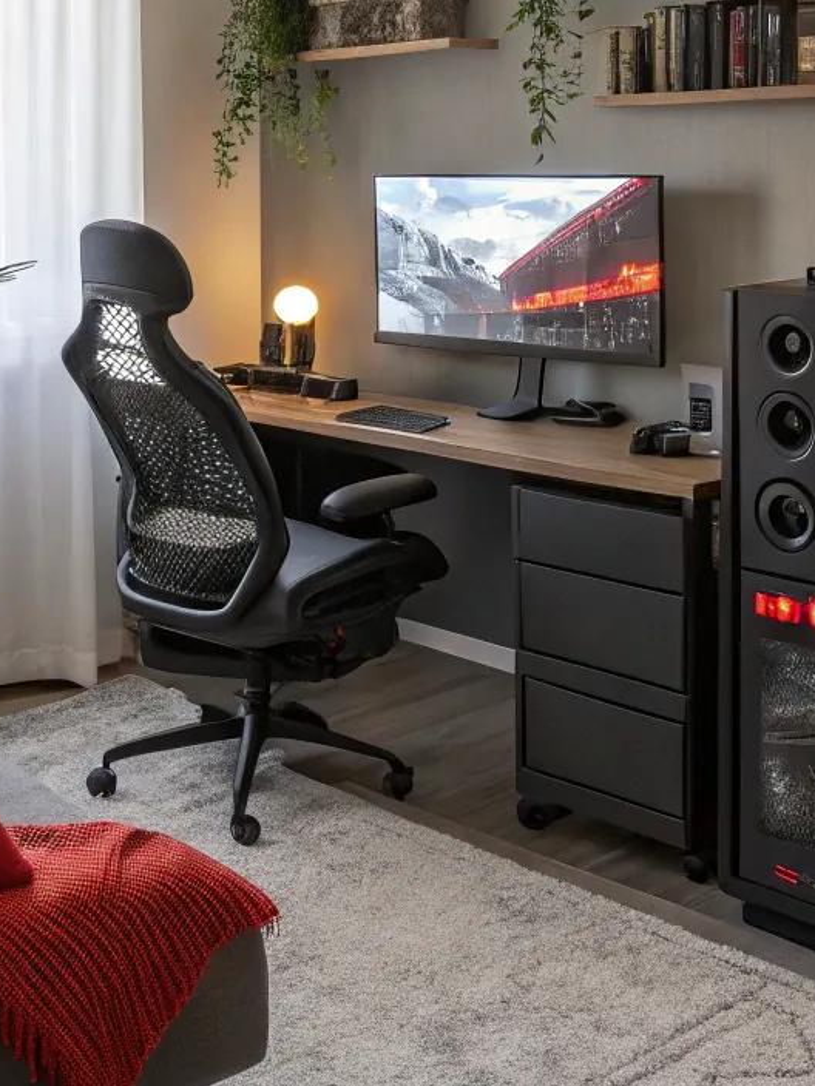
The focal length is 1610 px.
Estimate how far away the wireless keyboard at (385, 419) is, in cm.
379.3
